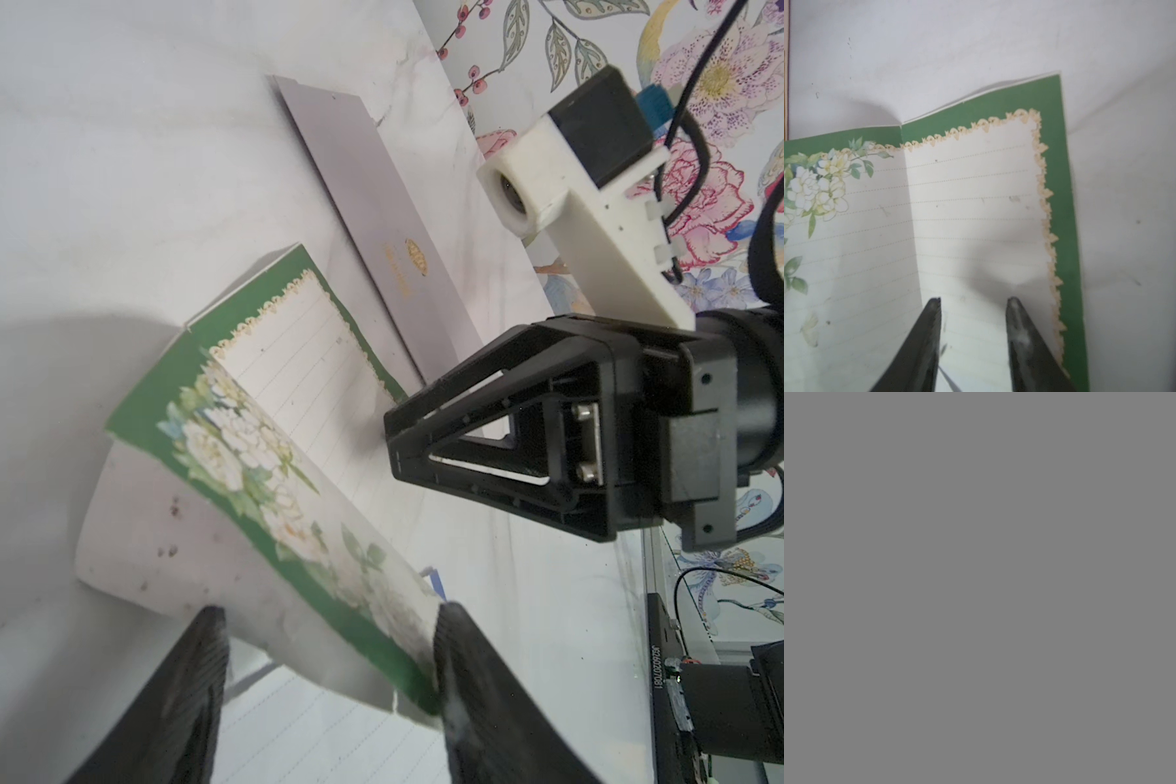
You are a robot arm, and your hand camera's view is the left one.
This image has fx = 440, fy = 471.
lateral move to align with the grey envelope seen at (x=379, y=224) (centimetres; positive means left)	-2.7
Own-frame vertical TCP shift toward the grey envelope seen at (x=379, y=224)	up
